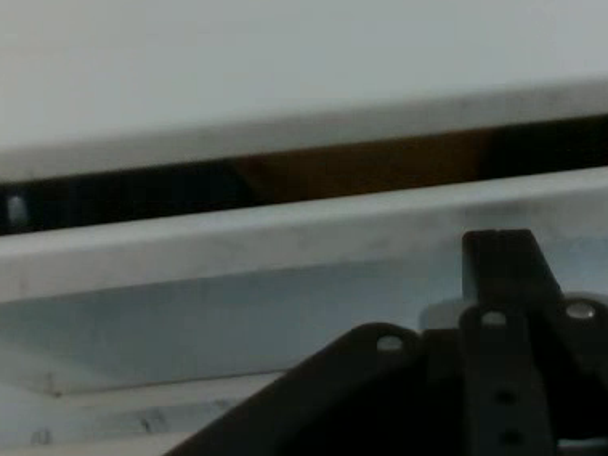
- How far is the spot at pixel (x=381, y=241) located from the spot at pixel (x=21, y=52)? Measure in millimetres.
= 82
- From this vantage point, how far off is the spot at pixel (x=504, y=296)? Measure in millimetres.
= 158
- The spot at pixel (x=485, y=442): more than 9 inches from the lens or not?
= no
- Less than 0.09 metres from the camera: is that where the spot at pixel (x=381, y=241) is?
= no
